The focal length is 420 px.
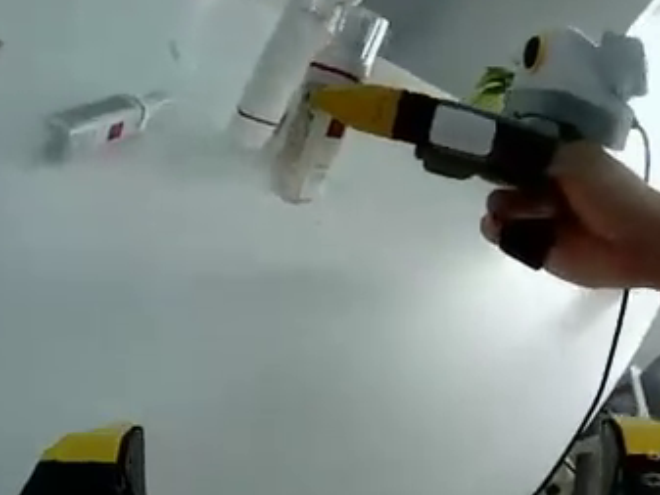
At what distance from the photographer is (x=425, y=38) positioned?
2714 millimetres

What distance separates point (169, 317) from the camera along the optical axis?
211 millimetres

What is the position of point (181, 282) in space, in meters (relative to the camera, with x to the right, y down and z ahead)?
(-0.088, 0.021, 0.233)

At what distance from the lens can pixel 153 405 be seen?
17.1cm

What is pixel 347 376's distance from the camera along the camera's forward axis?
0.248 meters

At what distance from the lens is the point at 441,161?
8.48 inches

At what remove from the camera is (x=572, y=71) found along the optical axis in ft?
0.598

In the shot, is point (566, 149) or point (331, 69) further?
point (331, 69)

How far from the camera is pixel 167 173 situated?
29.5 cm

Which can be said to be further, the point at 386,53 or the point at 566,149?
the point at 386,53

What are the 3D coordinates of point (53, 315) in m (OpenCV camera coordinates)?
(-0.138, 0.034, 0.170)

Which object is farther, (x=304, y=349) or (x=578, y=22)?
(x=578, y=22)

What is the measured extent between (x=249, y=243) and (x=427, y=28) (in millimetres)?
2998

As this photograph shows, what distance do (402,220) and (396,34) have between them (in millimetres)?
2967

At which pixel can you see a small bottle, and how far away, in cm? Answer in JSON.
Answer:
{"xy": [104, 122], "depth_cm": 25.4}

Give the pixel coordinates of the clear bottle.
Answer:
(304, 155)

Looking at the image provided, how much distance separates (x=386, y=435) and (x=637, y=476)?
7.08 inches

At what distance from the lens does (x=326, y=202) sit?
38.9 centimetres

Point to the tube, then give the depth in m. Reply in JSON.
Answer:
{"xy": [281, 57], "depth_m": 0.324}

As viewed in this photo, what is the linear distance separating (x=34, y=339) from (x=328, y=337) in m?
0.177
